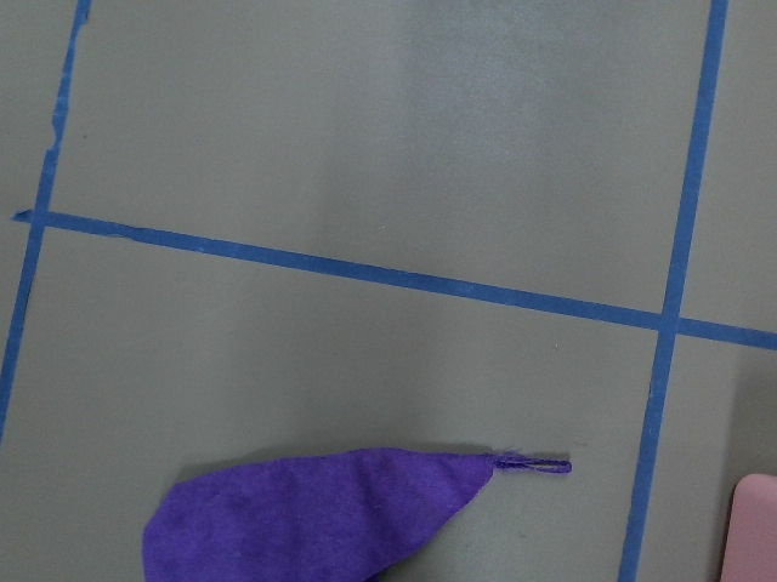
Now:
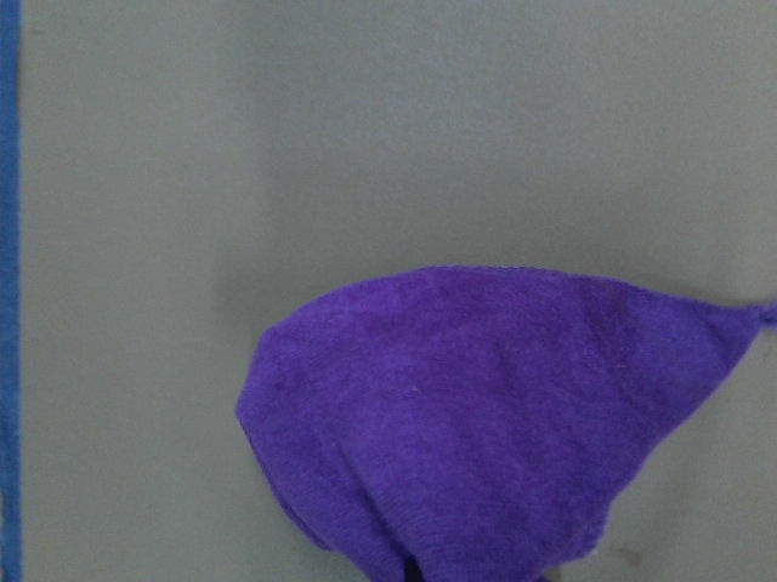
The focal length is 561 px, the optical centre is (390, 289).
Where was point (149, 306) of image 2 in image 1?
[79, 452]
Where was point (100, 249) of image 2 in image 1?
[55, 411]
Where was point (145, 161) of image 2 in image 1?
[92, 360]
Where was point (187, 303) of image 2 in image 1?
[102, 454]
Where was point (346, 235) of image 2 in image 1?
[208, 426]
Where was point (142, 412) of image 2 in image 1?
[62, 521]
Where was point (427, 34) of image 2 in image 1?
[275, 307]
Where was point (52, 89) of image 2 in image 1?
[45, 308]
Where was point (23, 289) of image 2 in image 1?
[4, 429]
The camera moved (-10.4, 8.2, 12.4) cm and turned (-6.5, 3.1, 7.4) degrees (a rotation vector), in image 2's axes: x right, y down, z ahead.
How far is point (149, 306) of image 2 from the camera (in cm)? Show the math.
Same point in image 1: (79, 452)
Lens distortion: small
Without the rotation = (79, 452) rotated by (6.5, -3.1, -7.4) degrees = (68, 429)
Shift in y = 429 - 306 = 123 px
Pixels from centre = 429 - 289 = 140 px
Depth = (focal length · move down - pixels from centre · move ahead) / shift = (561 · 8.2 - 140 · 12.4) / 123 = (4600.2 - 1736) / 123 = 2864.2 / 123 = 23.3 cm
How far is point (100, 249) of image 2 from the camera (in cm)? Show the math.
Same point in image 1: (55, 411)
Lens distortion: small
Without the rotation = (55, 411) rotated by (6.5, -3.1, -7.4) degrees = (36, 393)
Shift in y = 393 - 249 = 144 px
Pixels from centre = 393 - 289 = 104 px
Depth = (focal length · move down - pixels from centre · move ahead) / shift = (561 · 8.2 - 104 · 12.4) / 144 = (4600.2 - 1289.6) / 144 = 3310.6 / 144 = 23.0 cm
